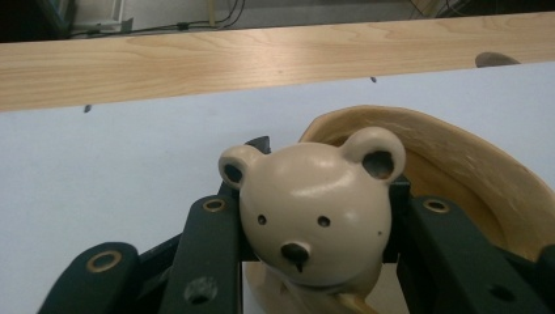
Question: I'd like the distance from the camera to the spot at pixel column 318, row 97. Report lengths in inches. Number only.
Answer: 8.0

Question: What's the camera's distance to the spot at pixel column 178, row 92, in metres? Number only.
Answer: 0.224

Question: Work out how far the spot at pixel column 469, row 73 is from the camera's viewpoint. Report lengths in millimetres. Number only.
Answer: 229

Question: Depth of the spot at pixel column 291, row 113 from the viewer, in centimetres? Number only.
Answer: 19.4

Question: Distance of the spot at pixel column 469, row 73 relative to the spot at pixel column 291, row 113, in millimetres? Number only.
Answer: 155

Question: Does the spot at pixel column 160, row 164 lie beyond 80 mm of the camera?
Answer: yes

